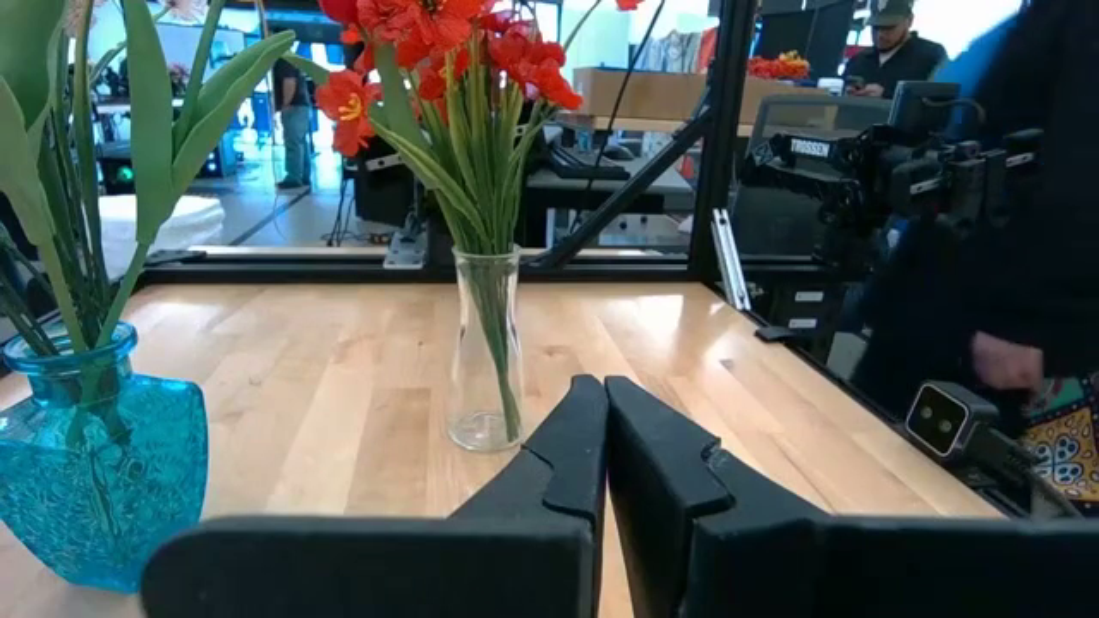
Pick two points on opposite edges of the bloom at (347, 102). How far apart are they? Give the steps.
Real size ≈ 3.4 cm
Endpoints: (339, 150), (353, 72)
Apparent size = √((353 - 339)² + (150 - 72)²) = 79 px
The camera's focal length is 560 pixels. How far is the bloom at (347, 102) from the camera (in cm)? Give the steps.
Depth = focal length × real size / apparent size = 560 × 3.4 / 79 = 24.1 cm
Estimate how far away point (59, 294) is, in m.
0.232
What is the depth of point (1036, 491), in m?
0.358
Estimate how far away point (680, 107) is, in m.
2.520
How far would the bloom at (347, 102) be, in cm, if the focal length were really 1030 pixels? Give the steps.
Depth = focal length × real size / apparent size = 1030 × 3.4 / 79 = 44.3 cm
